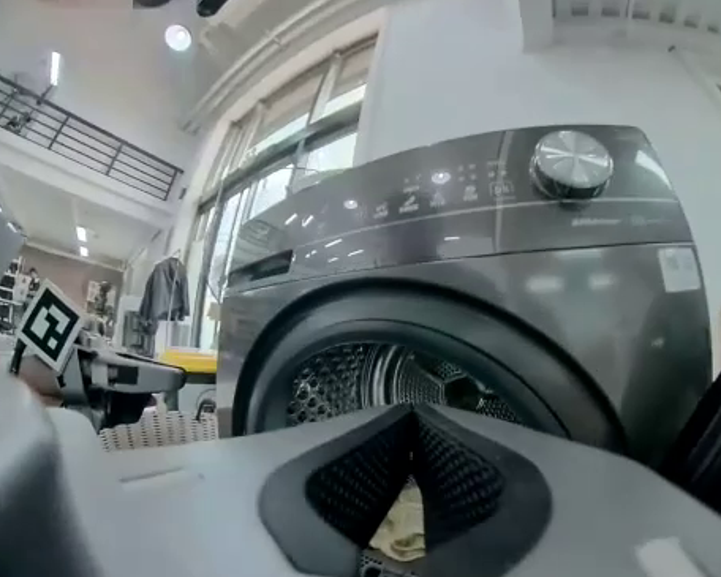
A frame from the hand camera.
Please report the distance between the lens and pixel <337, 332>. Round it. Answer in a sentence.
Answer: I'd estimate 25 cm.
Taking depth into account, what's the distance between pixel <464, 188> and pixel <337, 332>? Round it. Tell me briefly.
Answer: Roughly 19 cm.
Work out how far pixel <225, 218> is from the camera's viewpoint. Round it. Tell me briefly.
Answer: 310 cm from the camera.
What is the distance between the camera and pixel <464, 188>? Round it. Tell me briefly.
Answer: 19 cm.
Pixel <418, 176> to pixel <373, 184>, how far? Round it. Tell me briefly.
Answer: Just about 5 cm.
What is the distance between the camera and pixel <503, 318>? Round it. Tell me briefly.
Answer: Roughly 15 cm.
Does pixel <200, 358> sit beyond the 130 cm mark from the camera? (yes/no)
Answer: No.
